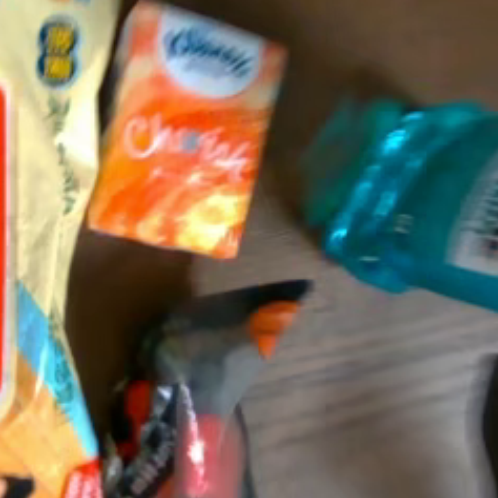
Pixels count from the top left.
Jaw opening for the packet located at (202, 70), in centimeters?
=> 5.0 cm
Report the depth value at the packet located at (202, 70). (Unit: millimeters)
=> 220 mm
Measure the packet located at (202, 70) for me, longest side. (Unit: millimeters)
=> 75 mm
